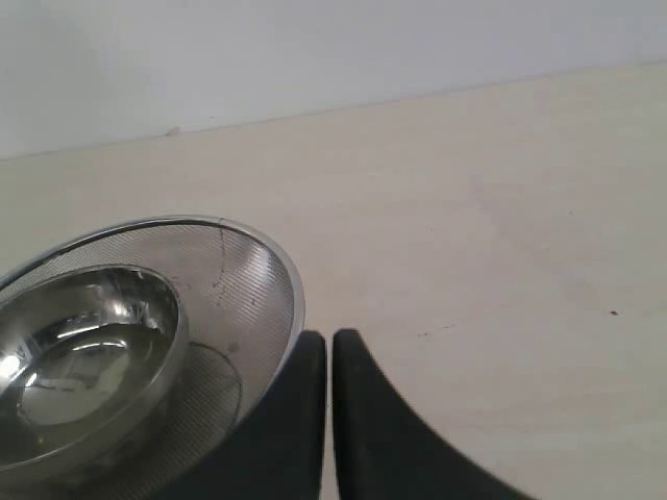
The actual distance between point (319, 192) and point (30, 434) is close to thirty-one centimetres.
Between point (398, 261) and point (254, 373), the one closer to the camera is point (254, 373).
From the lens, point (479, 140) is about fifty-five centimetres away.
From the viewpoint of this photo, point (556, 319) is thirty-four centimetres away.
Of point (30, 434) and point (421, 291), the shallower in depth is point (30, 434).
Point (319, 192) has a depth from the camera of fifty-one centimetres.
